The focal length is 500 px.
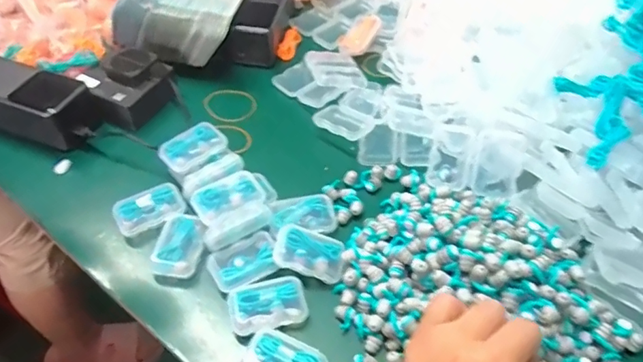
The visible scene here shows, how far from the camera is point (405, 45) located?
0.532 m

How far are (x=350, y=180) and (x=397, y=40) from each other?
7.40 inches

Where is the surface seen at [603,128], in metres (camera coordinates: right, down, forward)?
(0.225, -0.042, 0.397)

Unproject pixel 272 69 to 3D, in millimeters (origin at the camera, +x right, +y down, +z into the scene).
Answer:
(-56, -128, 567)

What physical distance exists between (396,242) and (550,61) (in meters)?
0.293

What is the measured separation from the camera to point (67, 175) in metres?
0.464

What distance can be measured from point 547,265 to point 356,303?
0.136 metres

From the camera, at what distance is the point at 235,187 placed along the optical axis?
1.338 feet

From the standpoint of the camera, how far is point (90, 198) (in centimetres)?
45.4

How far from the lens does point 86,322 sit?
0.974 meters

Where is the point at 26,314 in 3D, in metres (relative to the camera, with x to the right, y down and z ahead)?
(-0.540, 0.245, 0.908)

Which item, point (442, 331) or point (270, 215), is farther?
point (270, 215)

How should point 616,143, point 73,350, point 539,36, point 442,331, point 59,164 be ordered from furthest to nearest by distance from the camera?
point 73,350, point 539,36, point 59,164, point 616,143, point 442,331

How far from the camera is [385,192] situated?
1.480ft

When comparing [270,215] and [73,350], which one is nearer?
[270,215]

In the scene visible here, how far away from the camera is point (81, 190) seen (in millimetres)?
460

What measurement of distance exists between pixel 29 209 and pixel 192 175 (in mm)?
169

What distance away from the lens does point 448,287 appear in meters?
0.335

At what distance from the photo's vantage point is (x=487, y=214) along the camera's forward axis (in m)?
0.379

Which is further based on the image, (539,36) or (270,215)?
(539,36)

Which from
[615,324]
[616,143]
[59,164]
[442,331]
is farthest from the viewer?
[59,164]

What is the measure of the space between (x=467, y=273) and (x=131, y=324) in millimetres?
865

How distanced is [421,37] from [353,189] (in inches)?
8.61
